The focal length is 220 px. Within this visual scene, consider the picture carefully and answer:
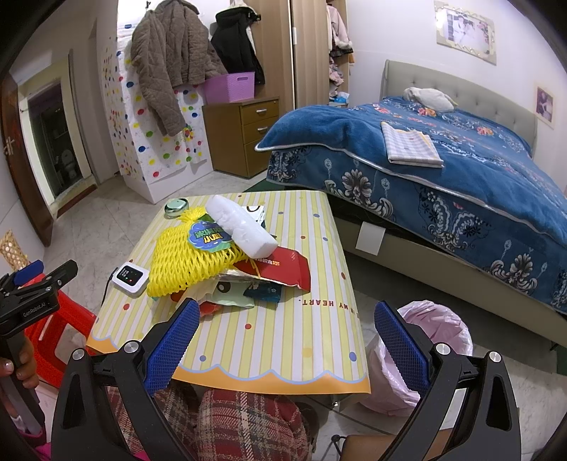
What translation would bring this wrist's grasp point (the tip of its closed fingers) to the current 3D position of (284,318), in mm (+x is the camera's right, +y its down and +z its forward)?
(-4, 76, 173)

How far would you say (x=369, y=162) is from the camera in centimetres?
50.8

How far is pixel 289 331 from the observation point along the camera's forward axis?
28.8cm

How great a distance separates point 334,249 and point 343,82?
2.22 metres

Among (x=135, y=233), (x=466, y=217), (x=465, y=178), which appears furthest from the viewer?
(x=135, y=233)

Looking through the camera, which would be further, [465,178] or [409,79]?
[409,79]

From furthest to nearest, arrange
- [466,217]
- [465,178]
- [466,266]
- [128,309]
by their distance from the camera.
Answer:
[466,266] > [466,217] > [465,178] > [128,309]

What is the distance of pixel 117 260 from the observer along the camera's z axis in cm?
101.0

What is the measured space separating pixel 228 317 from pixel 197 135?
1647 millimetres

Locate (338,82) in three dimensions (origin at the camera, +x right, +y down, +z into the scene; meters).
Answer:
(0.548, -1.652, 1.792)

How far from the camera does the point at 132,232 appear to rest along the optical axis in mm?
1202

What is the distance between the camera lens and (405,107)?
144.2 cm

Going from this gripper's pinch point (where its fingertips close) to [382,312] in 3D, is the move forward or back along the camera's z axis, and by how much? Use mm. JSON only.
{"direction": "back", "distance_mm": 31}

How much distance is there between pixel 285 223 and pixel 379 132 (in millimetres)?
382

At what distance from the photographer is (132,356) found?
56mm

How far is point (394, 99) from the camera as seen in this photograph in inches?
63.41

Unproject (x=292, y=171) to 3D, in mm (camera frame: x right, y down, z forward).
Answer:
(20, -235, 710)

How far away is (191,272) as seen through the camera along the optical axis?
9.96 inches

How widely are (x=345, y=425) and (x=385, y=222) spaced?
0.64 meters

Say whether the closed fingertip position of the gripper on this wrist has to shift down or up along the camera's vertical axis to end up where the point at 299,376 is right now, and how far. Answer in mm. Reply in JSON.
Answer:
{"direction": "down", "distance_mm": 133}

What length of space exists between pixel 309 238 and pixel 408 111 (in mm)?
1742

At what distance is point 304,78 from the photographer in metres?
1.37

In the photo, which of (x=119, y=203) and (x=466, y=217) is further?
(x=119, y=203)

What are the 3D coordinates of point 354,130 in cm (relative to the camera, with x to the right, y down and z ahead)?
(18.4, -29.9, 51.7)

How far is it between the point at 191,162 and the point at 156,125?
1.463 feet

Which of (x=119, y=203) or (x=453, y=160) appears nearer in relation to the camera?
(x=453, y=160)

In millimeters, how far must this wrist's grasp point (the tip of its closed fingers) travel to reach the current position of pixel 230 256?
166
